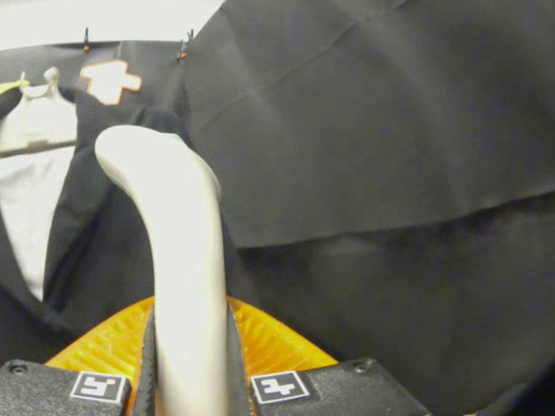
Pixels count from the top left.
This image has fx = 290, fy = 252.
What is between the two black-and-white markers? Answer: A long, smooth white object
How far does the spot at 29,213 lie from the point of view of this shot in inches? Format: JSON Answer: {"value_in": 9.7}
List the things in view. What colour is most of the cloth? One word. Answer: Black
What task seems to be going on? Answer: A gripper seems to be holding a long, smooth white object with a curved end.
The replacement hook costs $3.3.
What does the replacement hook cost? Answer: $3.3
